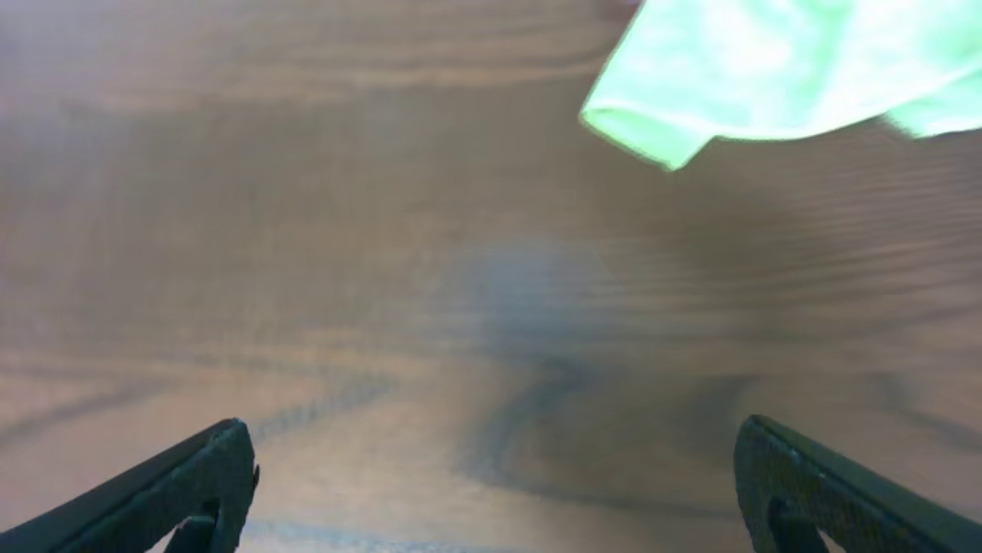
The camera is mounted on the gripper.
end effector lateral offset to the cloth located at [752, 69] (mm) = right: 148
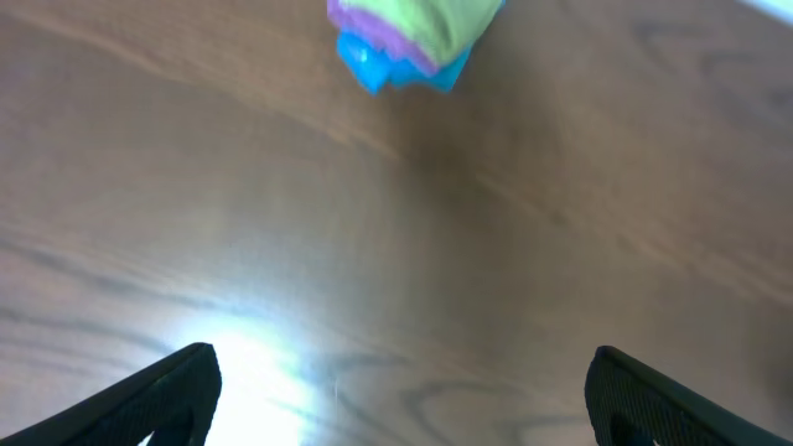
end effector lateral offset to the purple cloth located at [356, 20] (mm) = left: 35
